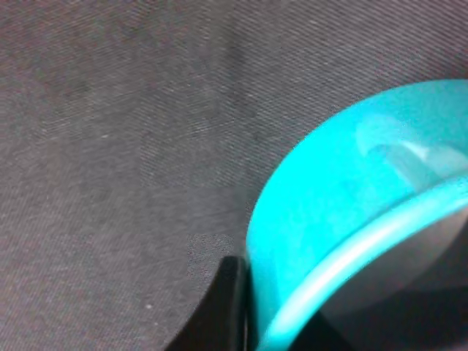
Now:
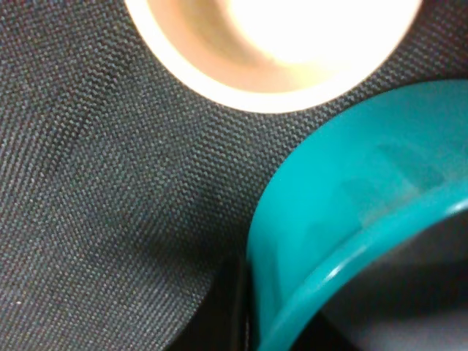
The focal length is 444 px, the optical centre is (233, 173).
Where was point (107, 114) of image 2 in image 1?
out of view
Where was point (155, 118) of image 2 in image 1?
out of view
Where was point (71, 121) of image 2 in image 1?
out of view
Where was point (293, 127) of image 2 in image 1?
out of view
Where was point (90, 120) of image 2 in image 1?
out of view
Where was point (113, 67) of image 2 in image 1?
out of view
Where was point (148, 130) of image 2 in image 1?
out of view
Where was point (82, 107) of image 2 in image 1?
out of view
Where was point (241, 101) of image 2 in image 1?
out of view
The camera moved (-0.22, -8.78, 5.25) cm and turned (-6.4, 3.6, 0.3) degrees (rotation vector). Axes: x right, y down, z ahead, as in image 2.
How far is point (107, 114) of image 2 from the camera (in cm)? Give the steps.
Match in image 1: out of view, so can't triangulate
Depth ≈ 13.1 cm
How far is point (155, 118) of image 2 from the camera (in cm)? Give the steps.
Match in image 1: out of view, so can't triangulate
Depth ≈ 13.1 cm
